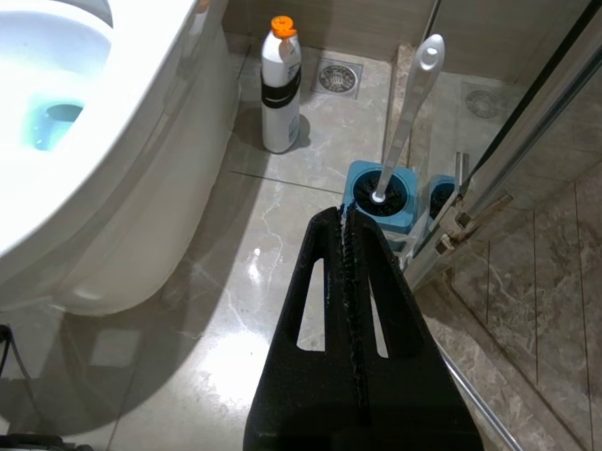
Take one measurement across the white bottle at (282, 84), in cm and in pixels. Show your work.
Actual size ~ 6.7 cm
Opposite edges: (260, 84), (300, 84)
Apparent size = 300 - 260 = 40 px
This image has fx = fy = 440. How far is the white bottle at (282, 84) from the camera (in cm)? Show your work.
Distance from the camera = focal length * actual size / apparent size = 440 * 6.7 / 40 = 73.7 cm
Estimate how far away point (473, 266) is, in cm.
75.4
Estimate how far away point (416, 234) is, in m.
0.592
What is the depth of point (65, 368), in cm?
67.9
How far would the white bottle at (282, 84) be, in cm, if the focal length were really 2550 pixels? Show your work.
Distance from the camera = focal length * actual size / apparent size = 2550 * 6.7 / 40 = 427.1 cm
